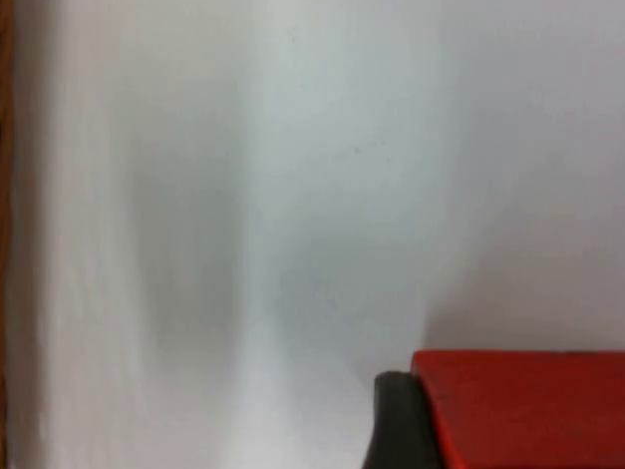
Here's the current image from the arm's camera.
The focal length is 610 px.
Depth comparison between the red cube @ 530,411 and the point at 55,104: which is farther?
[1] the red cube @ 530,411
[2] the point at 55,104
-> 2
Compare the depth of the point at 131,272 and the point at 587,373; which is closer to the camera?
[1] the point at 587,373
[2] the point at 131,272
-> 1
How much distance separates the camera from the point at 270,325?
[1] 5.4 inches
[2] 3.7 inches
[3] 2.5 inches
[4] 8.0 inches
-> 1
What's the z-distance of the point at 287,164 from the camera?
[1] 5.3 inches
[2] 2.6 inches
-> 1
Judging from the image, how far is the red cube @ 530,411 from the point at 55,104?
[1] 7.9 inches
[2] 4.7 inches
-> 2
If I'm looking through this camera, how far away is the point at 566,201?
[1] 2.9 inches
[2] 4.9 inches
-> 2
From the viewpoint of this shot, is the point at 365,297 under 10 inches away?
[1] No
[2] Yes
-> 2
